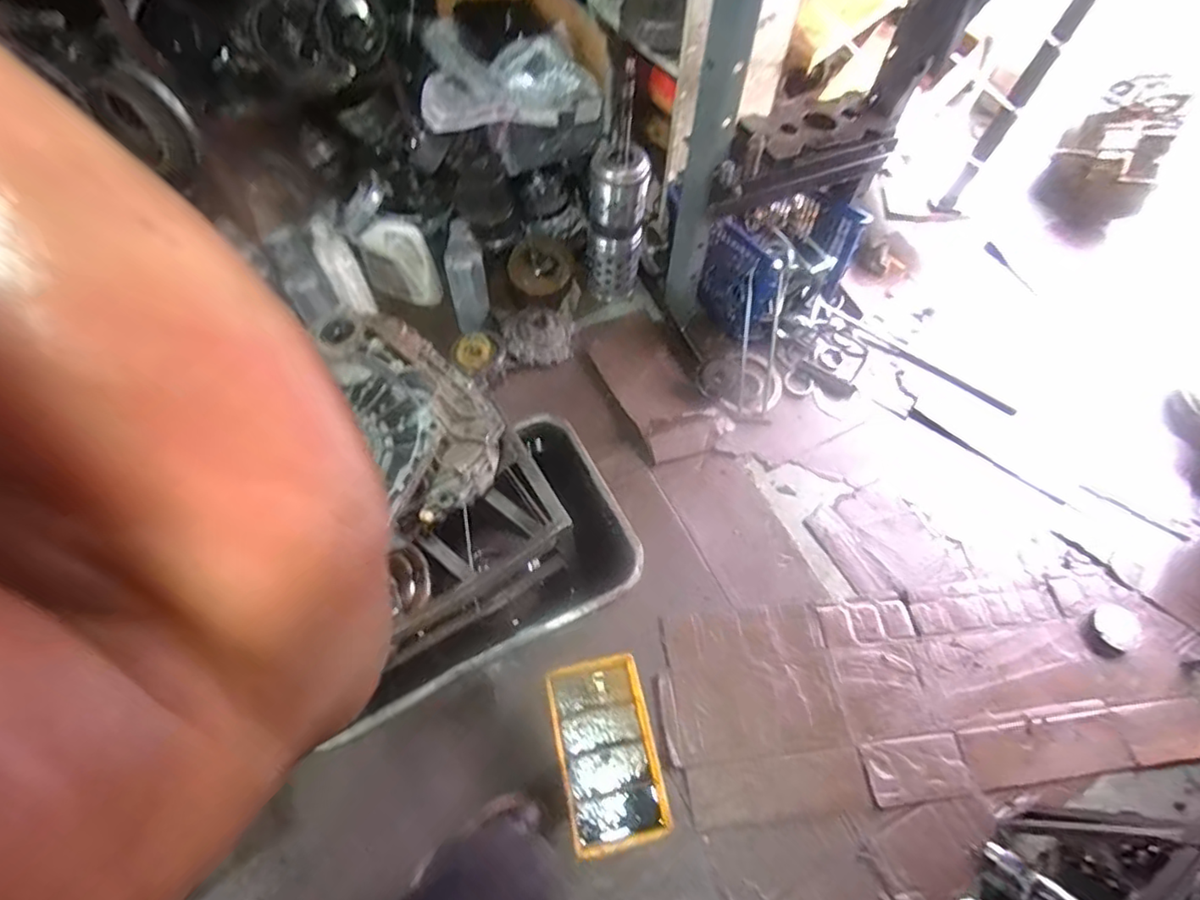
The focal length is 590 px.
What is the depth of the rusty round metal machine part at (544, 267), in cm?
184.0
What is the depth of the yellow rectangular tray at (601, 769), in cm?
129.5
